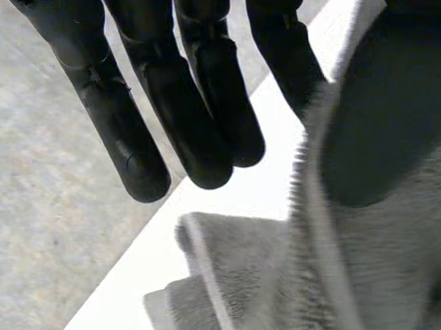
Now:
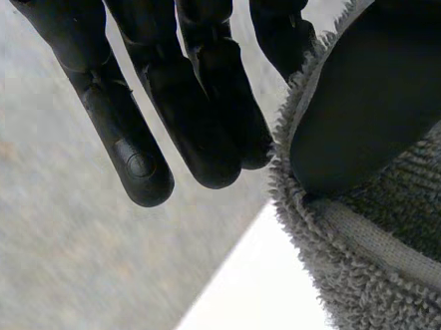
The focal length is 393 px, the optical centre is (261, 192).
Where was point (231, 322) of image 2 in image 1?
out of view
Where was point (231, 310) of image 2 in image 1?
[103, 322]
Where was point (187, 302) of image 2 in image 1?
[64, 317]
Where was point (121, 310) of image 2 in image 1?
out of view
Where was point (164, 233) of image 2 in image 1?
[34, 237]
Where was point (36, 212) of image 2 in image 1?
out of view
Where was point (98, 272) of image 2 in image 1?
out of view
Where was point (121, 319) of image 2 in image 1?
out of view
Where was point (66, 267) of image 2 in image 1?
out of view
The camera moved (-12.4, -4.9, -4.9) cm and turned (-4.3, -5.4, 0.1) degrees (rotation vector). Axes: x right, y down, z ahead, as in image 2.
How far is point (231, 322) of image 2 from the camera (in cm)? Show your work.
In image 1: out of view, so can't triangulate
Estimated depth ≈ 61.9 cm
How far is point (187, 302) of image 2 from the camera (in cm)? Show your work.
In image 1: (64, 317)
Lens distortion: small
With the camera's turn undone = (64, 317) rotated by (4.3, 5.4, -0.1) degrees = (112, 281)
Shift in x = 112 - 187 = -75 px
Pixels from centre = 112 - 261 = -149 px
Depth = (focal length * move right - pixels from centre * move ahead) / shift = (393 * (-12.4) - (-149) * (-4.9)) / (-75) = (-4873.2 - 730.1) / (-75) = -5603.3 / (-75) = 74.7 cm
